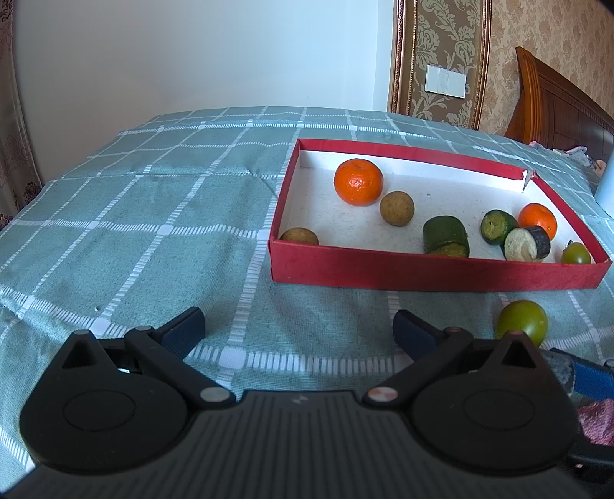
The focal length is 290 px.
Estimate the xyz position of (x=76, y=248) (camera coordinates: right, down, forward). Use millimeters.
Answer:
(-202, 6, 200)

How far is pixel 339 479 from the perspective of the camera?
0.036 m

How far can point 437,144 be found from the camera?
434 mm

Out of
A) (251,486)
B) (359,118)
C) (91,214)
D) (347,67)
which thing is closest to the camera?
(251,486)

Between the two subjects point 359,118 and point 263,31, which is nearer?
point 359,118

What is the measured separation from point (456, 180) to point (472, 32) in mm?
823

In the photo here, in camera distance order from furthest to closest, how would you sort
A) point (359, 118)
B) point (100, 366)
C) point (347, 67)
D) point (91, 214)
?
point (347, 67), point (359, 118), point (91, 214), point (100, 366)

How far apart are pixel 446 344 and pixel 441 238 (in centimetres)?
10.7

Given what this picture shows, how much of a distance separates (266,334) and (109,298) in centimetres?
11.3

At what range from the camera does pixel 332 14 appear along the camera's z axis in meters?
0.648

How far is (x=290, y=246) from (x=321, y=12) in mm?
837

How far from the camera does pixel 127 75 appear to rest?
2.086 ft

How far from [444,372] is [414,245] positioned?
0.150m

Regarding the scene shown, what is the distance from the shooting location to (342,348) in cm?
14.2

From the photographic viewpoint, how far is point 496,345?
8.2 centimetres

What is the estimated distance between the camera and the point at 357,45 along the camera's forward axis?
0.719 meters

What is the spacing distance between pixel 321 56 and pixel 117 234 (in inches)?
30.89

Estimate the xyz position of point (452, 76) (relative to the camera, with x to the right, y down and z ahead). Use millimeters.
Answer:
(505, -550, 732)

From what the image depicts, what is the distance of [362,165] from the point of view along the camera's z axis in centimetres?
23.6

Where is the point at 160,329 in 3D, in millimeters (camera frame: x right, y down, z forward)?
(-55, 34, 100)

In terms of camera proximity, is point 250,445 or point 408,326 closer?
point 250,445

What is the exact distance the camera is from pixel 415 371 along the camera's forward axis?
0.069 meters

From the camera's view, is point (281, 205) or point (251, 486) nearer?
point (251, 486)
